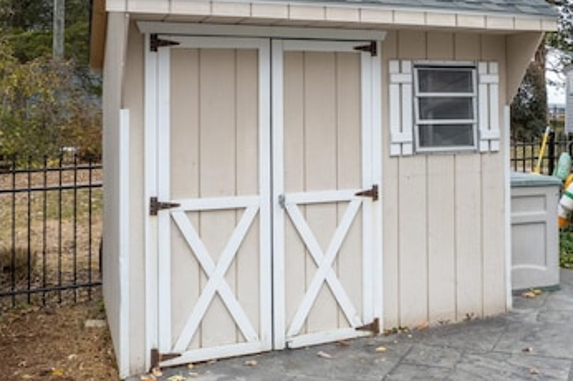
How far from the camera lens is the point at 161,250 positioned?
4.48 meters

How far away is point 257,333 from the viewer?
15.4 feet

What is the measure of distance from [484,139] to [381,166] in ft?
2.75

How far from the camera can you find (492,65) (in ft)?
17.4

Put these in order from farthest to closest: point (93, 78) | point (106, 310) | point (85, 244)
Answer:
1. point (93, 78)
2. point (85, 244)
3. point (106, 310)

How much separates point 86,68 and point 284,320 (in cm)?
1901

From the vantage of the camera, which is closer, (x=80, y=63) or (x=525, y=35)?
(x=525, y=35)

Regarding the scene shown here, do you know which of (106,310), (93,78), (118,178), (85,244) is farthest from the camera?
(93,78)

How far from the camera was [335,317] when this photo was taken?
193 inches

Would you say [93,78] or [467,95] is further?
[93,78]

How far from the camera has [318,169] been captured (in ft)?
15.9

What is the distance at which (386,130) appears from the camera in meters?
5.04

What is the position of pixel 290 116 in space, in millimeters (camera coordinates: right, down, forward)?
(29, -448, 4764)

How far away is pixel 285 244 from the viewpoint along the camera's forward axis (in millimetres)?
4751

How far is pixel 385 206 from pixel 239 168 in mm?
1023

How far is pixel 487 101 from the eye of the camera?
5.31 m

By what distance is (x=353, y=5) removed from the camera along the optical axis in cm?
452

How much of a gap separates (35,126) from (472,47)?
11.1 m

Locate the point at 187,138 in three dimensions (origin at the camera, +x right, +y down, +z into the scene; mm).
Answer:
(-563, -297, 4536)

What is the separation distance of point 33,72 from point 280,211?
34.0 feet

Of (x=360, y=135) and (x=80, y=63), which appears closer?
(x=360, y=135)

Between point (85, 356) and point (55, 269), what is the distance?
119 inches

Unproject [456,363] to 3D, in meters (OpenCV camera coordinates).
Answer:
(0.99, 1.01, 4.39)
